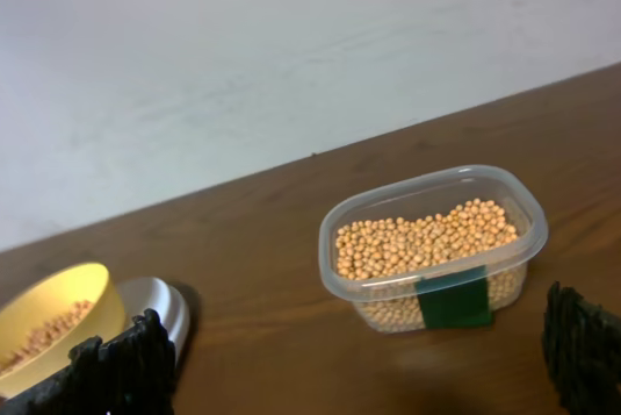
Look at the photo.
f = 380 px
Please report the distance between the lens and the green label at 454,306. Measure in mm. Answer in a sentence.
The distance from the camera to the green label at 454,306 is 256 millimeters.
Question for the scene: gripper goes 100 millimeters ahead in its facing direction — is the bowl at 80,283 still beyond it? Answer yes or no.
yes
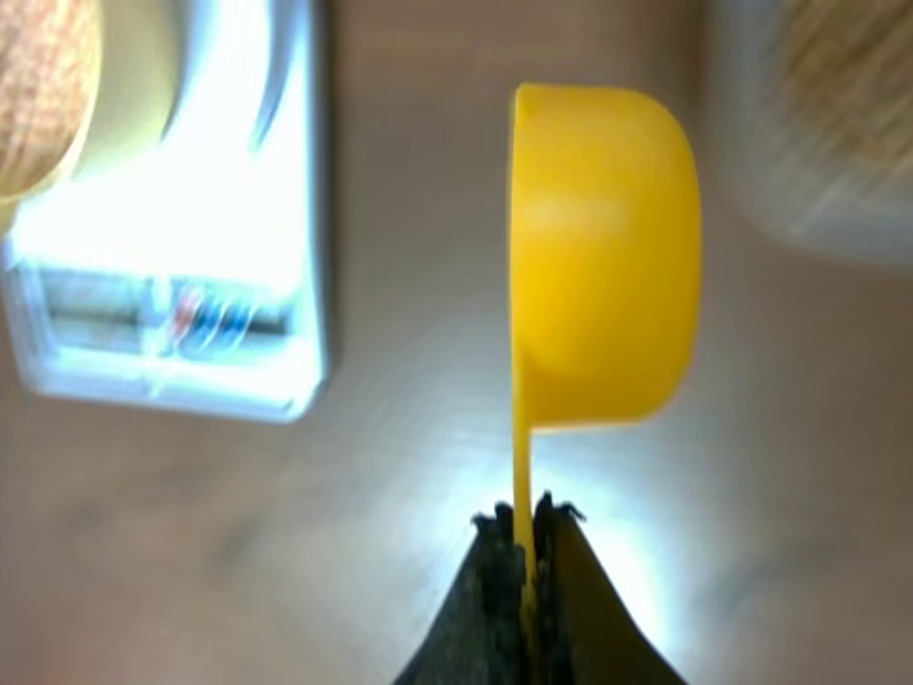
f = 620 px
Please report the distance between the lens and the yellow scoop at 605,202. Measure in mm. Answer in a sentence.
The distance from the camera to the yellow scoop at 605,202 is 94 millimeters.
